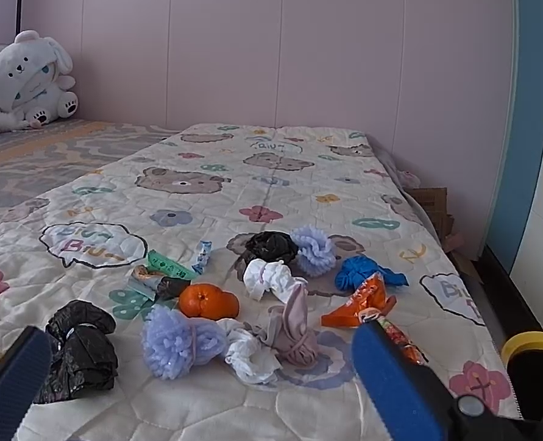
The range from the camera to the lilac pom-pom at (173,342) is 1 foot.
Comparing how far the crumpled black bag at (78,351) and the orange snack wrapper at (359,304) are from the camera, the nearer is the crumpled black bag.
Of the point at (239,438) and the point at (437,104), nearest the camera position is the point at (239,438).
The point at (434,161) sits 6 feet from the camera.
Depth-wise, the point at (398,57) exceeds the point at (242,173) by 2 feet.
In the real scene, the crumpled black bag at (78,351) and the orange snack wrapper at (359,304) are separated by 1 foot, point to point.
